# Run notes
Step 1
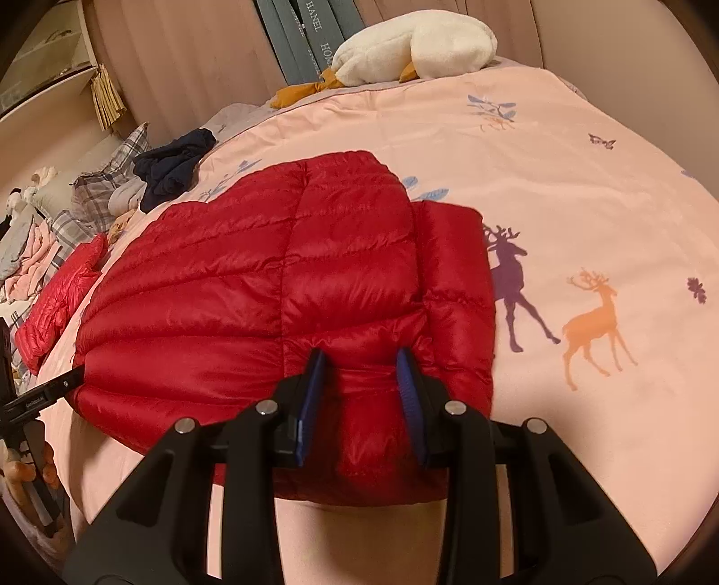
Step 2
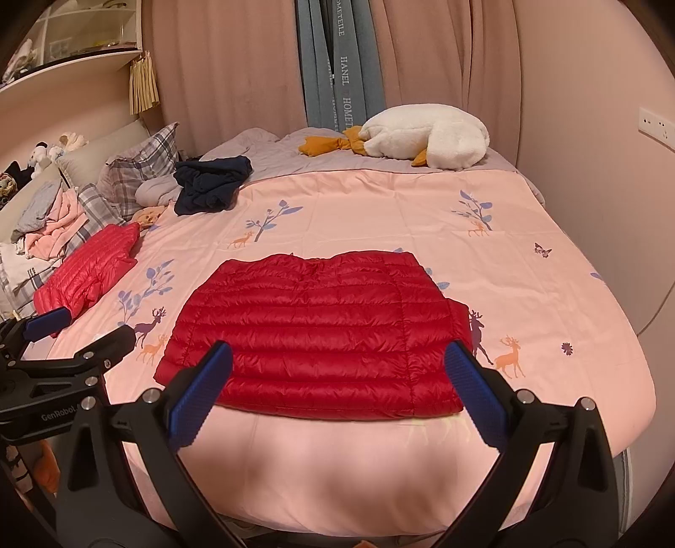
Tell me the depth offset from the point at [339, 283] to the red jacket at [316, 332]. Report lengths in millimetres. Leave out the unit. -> -65
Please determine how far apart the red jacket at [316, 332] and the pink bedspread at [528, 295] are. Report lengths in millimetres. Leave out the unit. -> 403
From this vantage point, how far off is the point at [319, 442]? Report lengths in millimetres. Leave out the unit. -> 265
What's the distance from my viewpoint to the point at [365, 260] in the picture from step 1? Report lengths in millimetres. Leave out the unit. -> 134
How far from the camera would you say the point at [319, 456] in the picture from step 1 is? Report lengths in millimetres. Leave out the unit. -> 94
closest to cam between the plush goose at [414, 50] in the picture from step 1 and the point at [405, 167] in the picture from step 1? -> point at [405, 167] in the picture from step 1
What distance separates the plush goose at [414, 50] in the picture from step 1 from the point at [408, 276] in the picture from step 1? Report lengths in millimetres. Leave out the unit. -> 694
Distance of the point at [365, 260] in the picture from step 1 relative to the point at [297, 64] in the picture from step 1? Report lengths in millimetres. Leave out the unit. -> 1445
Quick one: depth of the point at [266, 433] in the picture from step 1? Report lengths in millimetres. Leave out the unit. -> 68
